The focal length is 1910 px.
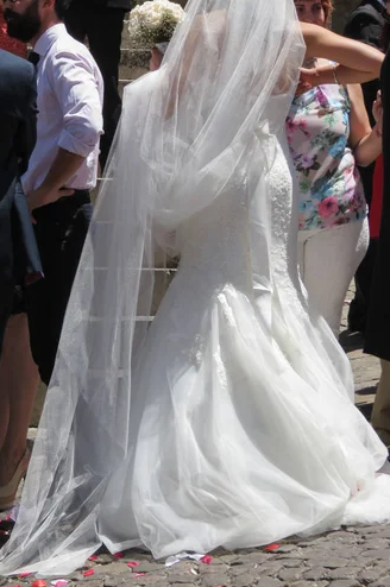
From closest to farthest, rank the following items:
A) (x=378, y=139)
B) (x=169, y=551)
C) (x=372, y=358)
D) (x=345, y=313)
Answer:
1. (x=169, y=551)
2. (x=378, y=139)
3. (x=372, y=358)
4. (x=345, y=313)

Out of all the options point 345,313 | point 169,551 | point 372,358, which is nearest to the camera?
point 169,551

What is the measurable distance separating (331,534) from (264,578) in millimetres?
585

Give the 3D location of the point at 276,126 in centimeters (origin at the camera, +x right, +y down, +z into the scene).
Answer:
(30, -62, 713)

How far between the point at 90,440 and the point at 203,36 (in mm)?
1495

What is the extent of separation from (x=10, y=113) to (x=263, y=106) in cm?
103

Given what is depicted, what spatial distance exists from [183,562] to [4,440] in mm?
1429

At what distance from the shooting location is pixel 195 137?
6.88m

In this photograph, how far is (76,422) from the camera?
6734mm

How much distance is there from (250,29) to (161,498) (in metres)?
1.71

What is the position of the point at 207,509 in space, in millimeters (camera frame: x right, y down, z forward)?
(43, 738, 6543)

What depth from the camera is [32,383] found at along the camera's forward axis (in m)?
7.61

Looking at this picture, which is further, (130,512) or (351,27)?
(351,27)

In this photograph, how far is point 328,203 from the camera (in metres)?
8.07

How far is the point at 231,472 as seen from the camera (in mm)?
6603

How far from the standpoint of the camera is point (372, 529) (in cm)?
663

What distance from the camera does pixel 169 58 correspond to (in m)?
6.85

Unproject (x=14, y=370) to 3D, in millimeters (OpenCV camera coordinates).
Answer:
(-711, 303, 7537)

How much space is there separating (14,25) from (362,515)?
236 cm

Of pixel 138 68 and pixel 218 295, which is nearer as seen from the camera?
pixel 218 295

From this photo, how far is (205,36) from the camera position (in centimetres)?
683

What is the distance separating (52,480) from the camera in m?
6.64

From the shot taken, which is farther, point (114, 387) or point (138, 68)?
point (138, 68)
